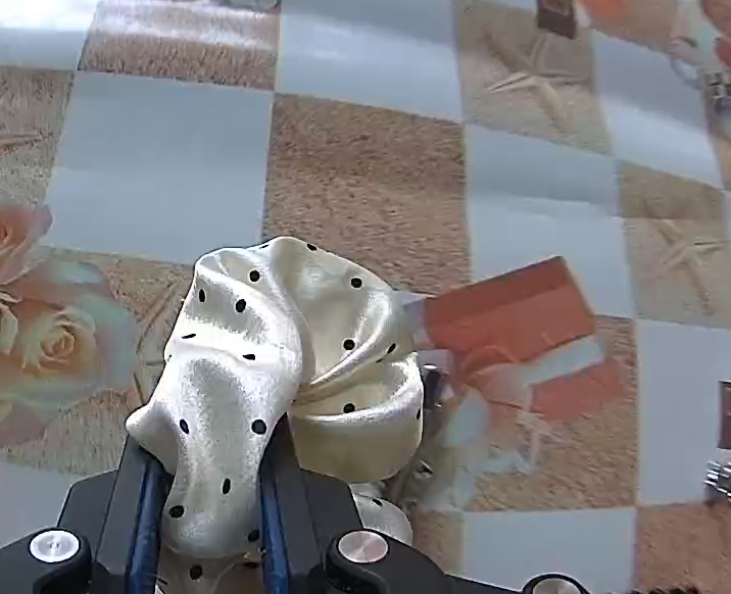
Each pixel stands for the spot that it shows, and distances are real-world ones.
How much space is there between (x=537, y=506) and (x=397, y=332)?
0.267 feet

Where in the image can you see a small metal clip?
(430, 384)

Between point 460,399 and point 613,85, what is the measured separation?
0.497ft

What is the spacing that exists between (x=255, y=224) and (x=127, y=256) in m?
0.039

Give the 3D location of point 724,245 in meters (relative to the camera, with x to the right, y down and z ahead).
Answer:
(0.156, -0.019, 0.238)

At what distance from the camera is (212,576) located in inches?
3.88

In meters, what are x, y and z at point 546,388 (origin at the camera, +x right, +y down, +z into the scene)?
(0.059, 0.029, 0.195)

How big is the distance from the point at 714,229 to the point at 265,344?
209mm

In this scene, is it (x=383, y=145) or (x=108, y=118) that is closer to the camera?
(x=108, y=118)

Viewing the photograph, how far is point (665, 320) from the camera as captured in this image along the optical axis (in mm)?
216

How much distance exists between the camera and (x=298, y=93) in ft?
0.660

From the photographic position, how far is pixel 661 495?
0.646ft

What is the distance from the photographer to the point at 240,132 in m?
0.192

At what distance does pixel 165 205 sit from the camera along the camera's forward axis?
0.586ft

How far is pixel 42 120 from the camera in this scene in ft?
0.574

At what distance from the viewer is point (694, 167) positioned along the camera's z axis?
24.5cm

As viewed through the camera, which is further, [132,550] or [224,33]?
[224,33]

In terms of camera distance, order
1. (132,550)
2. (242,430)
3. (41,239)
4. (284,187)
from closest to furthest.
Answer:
1. (132,550)
2. (242,430)
3. (41,239)
4. (284,187)
